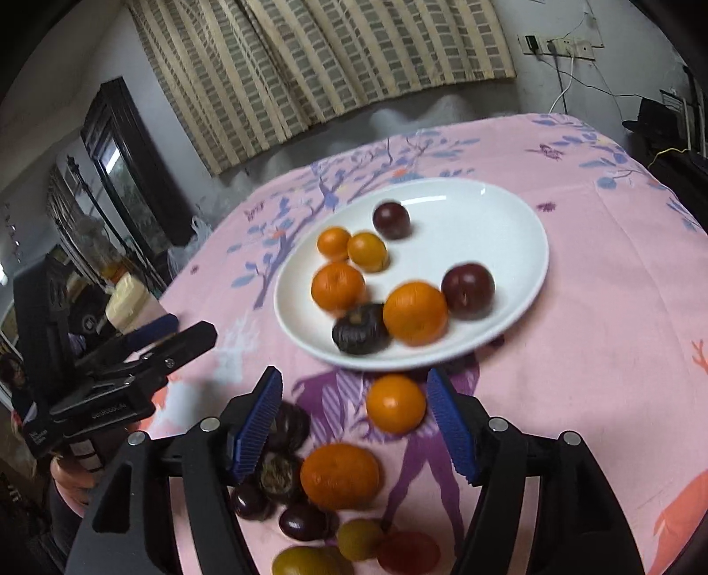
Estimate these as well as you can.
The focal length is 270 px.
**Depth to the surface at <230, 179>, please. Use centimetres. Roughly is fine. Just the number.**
125

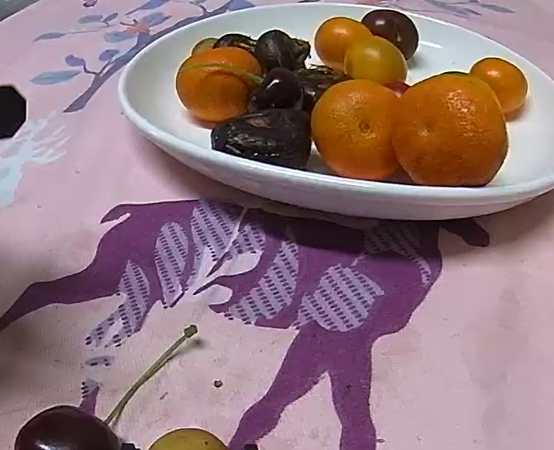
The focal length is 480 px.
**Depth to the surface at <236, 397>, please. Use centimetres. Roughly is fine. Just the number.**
14

